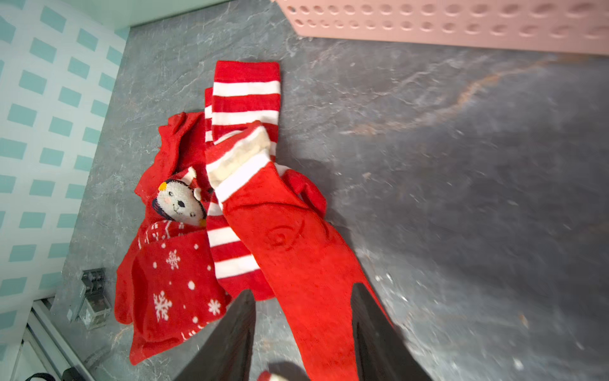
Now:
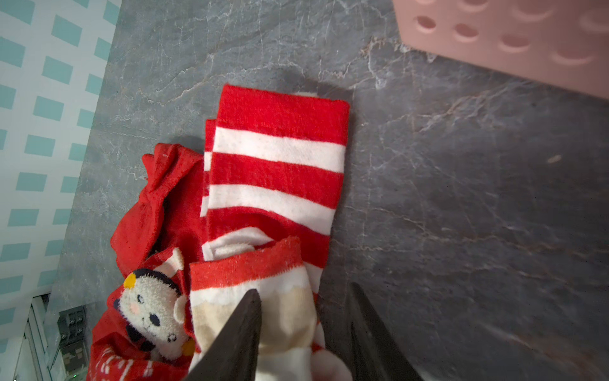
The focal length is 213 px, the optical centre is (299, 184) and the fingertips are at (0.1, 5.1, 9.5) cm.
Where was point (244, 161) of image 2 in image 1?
[230, 99]
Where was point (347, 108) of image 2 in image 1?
[278, 65]
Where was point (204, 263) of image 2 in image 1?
[214, 147]
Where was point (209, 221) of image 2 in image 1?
[213, 134]
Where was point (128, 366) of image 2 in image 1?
[169, 222]
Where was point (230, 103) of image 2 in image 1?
[221, 71]
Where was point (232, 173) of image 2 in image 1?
[224, 106]
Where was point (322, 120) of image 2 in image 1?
[267, 72]
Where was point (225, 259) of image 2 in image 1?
[225, 140]
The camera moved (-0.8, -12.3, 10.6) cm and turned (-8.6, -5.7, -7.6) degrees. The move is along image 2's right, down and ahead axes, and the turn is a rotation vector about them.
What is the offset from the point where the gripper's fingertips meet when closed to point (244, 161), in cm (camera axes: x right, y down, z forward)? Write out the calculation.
Match in image 1: (230, 99)
Lens distortion: small, but non-square pixels can throw off triangulation
Estimated depth ≈ 12.8 cm
Right of the camera = (x - centre x) × depth / focal length = (244 - 299) × 12.8 / 213 = -3.3 cm
Down from the camera = (y - centre y) × depth / focal length = (161 - 184) × 12.8 / 213 = -1.4 cm
From the fingertips = (right, down, depth) - fingertips = (-3.3, -1.4, 12.8) - (0.1, 5.1, 9.5) = (-3.4, -6.5, 3.3) cm
Is that point where the fingertips would close? no
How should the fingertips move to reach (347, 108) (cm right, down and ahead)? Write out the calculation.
Match in image 1: (278, 65)
Lens distortion: small, but non-square pixels can throw off triangulation
Estimated depth ≈ 11.5 cm
Right of the camera ≈ 2.6 cm
Down from the camera ≈ -3.8 cm
From the fingertips = (right, down, depth) - fingertips = (2.6, -3.8, 11.5) - (0.1, 5.1, 9.5) = (2.5, -8.9, 2.0) cm
Is that point where the fingertips would close? no
